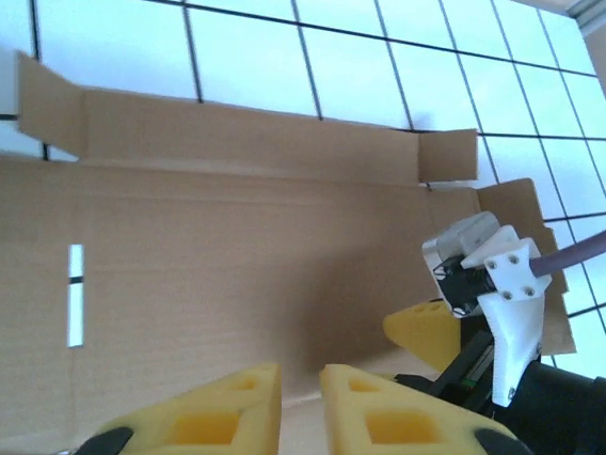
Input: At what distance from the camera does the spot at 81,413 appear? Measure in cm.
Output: 22
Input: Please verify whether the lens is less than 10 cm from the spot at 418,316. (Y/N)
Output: N
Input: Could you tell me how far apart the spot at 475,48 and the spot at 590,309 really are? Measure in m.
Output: 0.31
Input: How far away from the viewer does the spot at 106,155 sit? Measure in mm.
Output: 261
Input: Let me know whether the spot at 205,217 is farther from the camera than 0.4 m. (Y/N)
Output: N
